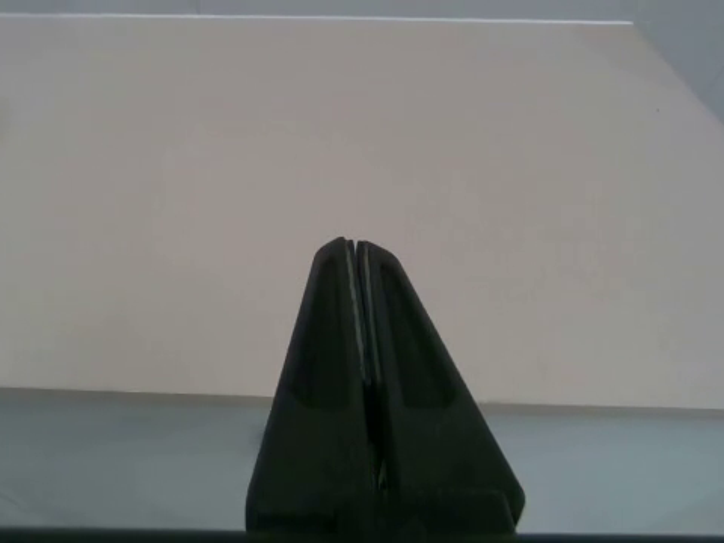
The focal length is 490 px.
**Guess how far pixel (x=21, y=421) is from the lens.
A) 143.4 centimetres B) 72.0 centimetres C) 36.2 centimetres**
C) 36.2 centimetres

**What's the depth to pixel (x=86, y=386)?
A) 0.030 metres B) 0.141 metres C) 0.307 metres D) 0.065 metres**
C) 0.307 metres

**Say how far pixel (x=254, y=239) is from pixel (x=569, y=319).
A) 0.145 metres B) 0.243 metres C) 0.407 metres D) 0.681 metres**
B) 0.243 metres

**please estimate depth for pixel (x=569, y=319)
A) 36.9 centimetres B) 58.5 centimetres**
A) 36.9 centimetres

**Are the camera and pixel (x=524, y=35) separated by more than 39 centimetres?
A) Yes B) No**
A) Yes

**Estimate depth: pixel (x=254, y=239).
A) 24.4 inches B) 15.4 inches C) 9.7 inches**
B) 15.4 inches

